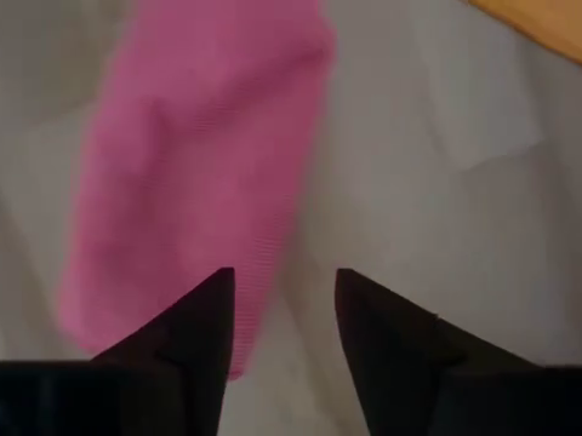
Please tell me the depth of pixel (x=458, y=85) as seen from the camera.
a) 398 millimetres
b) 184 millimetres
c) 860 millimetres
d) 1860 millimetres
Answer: b) 184 millimetres
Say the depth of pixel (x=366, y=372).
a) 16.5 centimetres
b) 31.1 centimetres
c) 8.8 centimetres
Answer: c) 8.8 centimetres
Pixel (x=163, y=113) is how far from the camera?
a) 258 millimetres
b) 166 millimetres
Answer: b) 166 millimetres
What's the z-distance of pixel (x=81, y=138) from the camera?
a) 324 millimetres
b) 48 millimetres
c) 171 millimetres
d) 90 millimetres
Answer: c) 171 millimetres
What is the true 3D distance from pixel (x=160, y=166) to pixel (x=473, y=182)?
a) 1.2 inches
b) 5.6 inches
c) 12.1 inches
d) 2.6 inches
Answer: b) 5.6 inches
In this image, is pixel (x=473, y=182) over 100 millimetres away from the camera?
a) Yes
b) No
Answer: a) Yes
